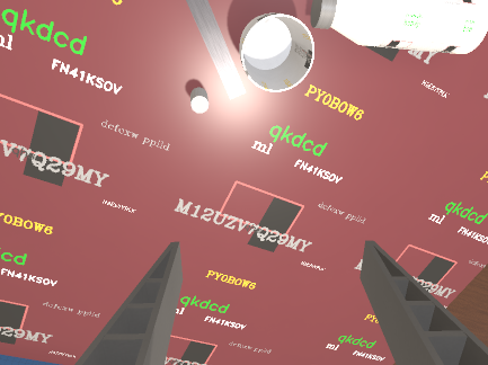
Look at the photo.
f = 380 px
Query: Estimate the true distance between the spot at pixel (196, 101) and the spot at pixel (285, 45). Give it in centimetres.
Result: 10.2 cm
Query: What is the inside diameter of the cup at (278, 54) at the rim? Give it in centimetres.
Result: 5.9 cm
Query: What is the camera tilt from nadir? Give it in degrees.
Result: 29 degrees
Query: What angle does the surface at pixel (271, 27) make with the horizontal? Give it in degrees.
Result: 0 degrees
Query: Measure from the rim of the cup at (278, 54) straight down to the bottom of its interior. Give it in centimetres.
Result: 5.5 cm
